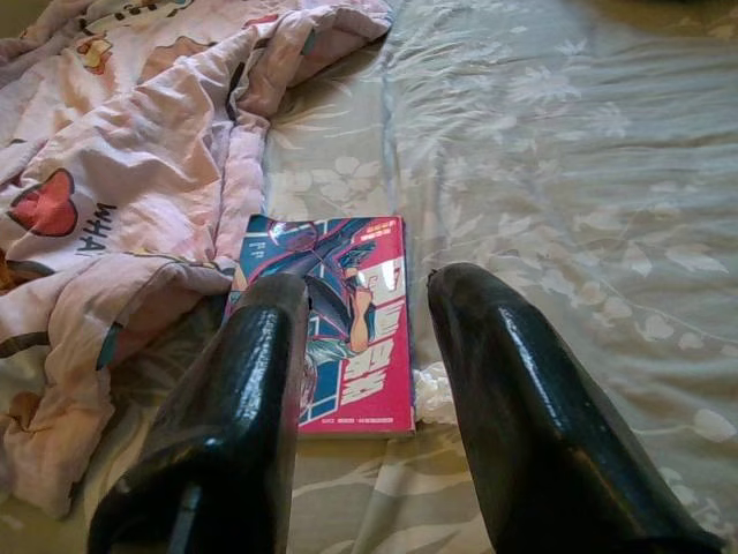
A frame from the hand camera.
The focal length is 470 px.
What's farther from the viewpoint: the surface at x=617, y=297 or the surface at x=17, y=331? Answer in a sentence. The more distant is the surface at x=617, y=297.
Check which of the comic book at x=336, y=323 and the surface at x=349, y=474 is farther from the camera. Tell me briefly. The comic book at x=336, y=323, by depth.
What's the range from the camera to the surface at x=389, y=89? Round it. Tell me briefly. Roughly 0.62 metres.
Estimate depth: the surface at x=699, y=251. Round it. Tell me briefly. 0.38 metres or so.
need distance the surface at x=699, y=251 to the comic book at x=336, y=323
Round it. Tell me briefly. About 0.31 metres apart.
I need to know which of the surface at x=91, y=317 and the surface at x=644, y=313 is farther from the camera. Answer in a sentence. It's the surface at x=644, y=313.
